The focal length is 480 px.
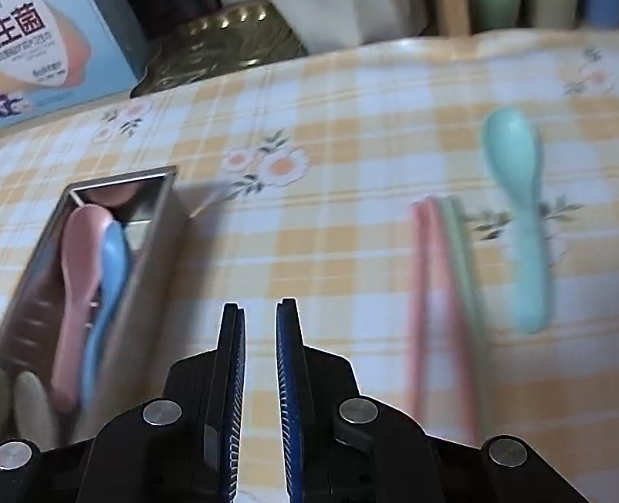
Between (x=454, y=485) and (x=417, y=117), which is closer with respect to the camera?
(x=454, y=485)

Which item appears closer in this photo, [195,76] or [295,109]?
[295,109]

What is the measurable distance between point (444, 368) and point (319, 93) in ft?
0.798

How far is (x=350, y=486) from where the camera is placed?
71mm

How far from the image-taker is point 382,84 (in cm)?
35.2

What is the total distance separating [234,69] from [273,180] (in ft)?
0.743

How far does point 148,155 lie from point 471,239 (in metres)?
0.268

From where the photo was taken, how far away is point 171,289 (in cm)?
28.5

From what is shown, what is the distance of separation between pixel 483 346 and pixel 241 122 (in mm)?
260

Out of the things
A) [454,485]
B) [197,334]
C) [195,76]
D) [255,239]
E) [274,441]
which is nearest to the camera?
[454,485]

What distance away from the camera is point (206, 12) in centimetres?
59.9

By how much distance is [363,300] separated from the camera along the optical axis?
25.2cm

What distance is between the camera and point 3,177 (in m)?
0.431

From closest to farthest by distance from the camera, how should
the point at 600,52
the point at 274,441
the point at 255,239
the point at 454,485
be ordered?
the point at 454,485
the point at 274,441
the point at 255,239
the point at 600,52

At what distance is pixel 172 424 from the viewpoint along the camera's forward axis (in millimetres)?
75

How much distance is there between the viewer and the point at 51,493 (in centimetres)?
6.5

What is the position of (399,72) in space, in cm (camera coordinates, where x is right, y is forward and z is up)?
(7.3, 35.3, 13.9)

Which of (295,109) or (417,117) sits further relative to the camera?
(295,109)

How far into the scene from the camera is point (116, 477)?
2.44 inches

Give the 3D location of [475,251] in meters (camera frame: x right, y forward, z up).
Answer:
(0.092, 0.253, -0.001)

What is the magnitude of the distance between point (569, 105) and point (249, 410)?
0.977 feet

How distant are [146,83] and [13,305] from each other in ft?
1.156

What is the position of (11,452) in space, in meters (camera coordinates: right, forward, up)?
(-0.048, 0.064, -0.035)
